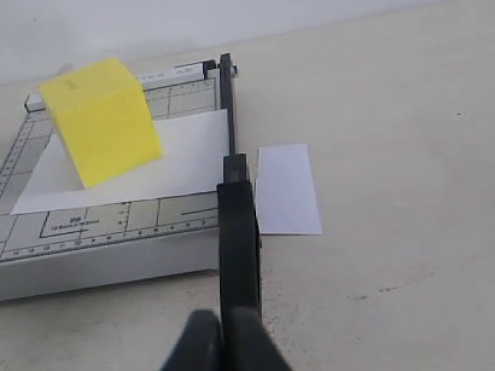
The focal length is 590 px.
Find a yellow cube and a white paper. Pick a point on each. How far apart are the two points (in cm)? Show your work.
Yellow cube: pixel (100, 122), depth ≈ 39.5 cm
White paper: pixel (180, 158), depth ≈ 42.2 cm
Difference across the image ≈ 5.6 cm
Depth difference = 42.2 − 39.5 = 2.7 cm
Straight-line distance = √(difference across the image² + depth difference²) = √(5.6² + 2.7²) = 6.2 cm
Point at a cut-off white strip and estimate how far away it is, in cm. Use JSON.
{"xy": [286, 189], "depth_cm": 43.2}
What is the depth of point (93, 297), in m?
0.380
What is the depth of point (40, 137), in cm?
48.9
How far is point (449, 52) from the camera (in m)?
0.547
